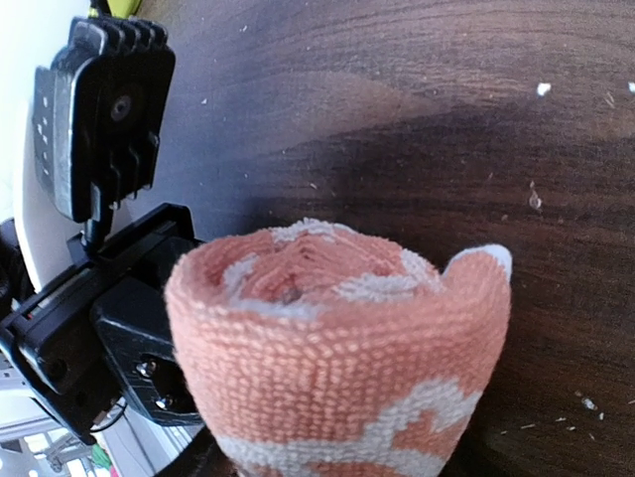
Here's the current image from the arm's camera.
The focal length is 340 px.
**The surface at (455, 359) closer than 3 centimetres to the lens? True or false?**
False.

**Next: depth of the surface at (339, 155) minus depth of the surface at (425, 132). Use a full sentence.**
With the surface at (425, 132) set to zero depth, the surface at (339, 155) sits at 2.2 centimetres.

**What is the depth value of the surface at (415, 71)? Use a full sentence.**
The surface at (415, 71) appears at a camera distance of 8.2 centimetres.

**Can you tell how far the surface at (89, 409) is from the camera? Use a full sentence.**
Measured from the camera, the surface at (89, 409) is 9.1 centimetres away.

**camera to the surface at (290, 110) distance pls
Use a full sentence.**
In camera coordinates, the surface at (290, 110) has a depth of 11.8 centimetres.

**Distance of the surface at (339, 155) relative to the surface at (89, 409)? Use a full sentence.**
Going straight from the surface at (89, 409) to the surface at (339, 155) covers 12.7 centimetres.

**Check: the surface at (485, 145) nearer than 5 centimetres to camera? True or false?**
False.

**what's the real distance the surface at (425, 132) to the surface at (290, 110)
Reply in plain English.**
Straight-line distance, the surface at (425, 132) to the surface at (290, 110): 5.6 centimetres.

